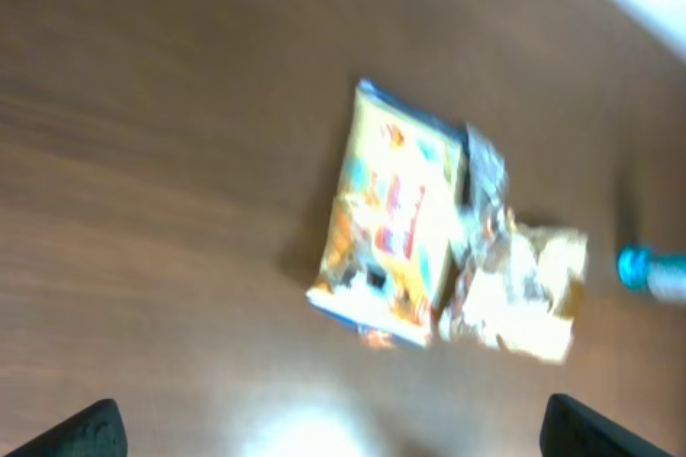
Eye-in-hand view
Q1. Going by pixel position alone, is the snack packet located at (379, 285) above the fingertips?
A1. Yes

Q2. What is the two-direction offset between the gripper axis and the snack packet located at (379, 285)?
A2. Right by 3.9 cm, then down by 14.0 cm

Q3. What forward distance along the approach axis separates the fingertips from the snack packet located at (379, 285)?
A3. 30.3 cm

